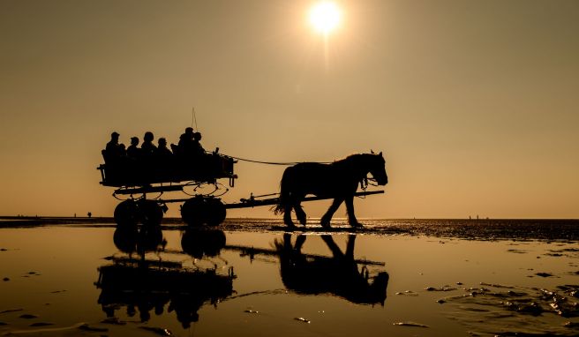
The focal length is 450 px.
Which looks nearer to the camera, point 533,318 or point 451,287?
point 533,318

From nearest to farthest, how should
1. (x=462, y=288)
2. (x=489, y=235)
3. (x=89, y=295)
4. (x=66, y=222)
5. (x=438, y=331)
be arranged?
(x=438, y=331)
(x=89, y=295)
(x=462, y=288)
(x=489, y=235)
(x=66, y=222)

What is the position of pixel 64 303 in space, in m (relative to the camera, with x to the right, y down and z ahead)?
(-2.19, 1.31, 4.39)

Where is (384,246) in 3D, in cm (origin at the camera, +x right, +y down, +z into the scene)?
(245, 201, 1163)

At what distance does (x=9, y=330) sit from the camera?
332 centimetres

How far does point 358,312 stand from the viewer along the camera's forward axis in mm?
4184

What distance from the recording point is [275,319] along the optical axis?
3889 millimetres

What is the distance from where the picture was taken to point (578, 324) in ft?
12.3

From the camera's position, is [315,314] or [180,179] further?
[180,179]

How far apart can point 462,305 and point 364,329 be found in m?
1.48

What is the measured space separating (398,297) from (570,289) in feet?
7.36

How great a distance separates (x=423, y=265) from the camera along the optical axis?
7.87 m

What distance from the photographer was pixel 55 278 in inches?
235

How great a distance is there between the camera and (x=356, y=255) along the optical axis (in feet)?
30.2

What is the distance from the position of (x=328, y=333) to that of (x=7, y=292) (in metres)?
3.66

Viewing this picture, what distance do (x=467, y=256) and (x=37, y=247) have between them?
32.0 feet

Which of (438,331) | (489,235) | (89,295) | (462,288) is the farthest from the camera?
(489,235)

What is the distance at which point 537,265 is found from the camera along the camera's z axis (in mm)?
7980

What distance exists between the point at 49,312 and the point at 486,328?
3697mm

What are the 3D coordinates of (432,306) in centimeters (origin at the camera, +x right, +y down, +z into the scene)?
(142, 138, 451)

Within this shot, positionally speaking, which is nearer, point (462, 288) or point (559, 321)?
point (559, 321)

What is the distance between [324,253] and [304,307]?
5142 mm

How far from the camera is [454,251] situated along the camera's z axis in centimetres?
1041
